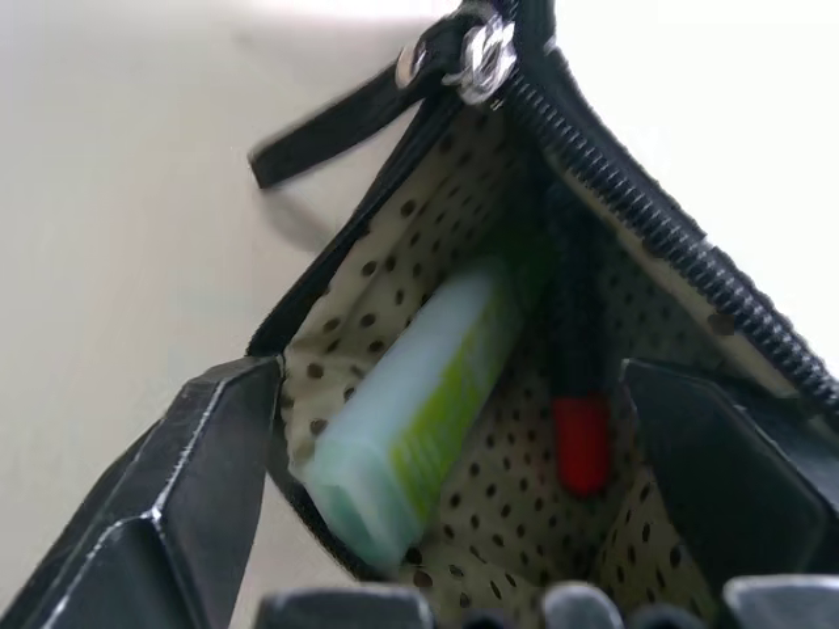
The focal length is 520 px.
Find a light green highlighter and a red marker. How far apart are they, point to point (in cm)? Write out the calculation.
Light green highlighter: pixel (412, 421), depth ~ 9.1 cm
Red marker: pixel (580, 393), depth ~ 12.3 cm
Offset across the image ~ 4.0 cm
Depth offset = 12.3 - 9.1 = 3.2 cm
Total distance = sqrt(offset across the image**2 + depth offset**2) = sqrt(4.0**2 + 3.2**2) = 5.1 cm
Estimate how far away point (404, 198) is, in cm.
9.6
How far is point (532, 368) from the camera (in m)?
0.131
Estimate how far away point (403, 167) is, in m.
0.091
